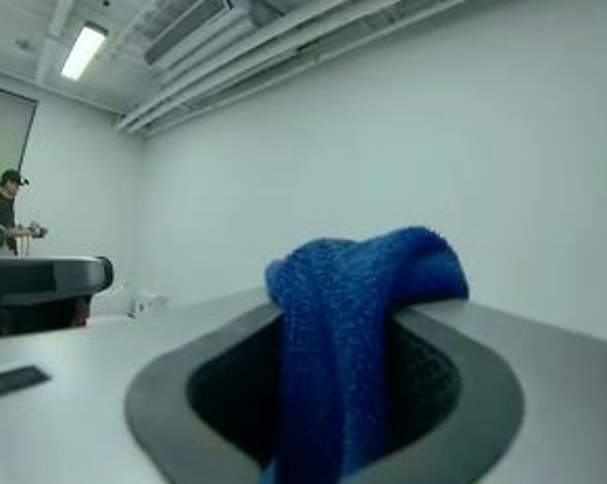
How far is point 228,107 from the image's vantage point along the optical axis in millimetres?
2524

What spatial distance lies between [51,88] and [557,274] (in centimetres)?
454.7

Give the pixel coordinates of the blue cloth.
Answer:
(336, 397)

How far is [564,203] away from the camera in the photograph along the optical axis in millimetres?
995

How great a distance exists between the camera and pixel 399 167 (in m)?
1.48

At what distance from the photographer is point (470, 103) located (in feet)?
3.98

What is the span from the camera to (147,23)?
6.241 feet

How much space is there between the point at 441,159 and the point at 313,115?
0.89 m

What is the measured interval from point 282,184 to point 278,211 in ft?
0.58

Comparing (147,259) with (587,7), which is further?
(147,259)

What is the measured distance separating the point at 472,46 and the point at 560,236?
0.96 m

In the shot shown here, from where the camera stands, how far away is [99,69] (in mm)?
2558

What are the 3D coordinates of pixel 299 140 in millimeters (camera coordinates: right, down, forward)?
(-33, -633, 1933)

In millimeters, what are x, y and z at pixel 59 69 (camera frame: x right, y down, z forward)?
(-2659, -1572, 2553)

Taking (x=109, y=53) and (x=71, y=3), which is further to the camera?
(x=109, y=53)

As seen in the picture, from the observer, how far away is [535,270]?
109.0 centimetres

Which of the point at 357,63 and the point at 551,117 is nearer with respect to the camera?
the point at 551,117

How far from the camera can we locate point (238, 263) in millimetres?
2308
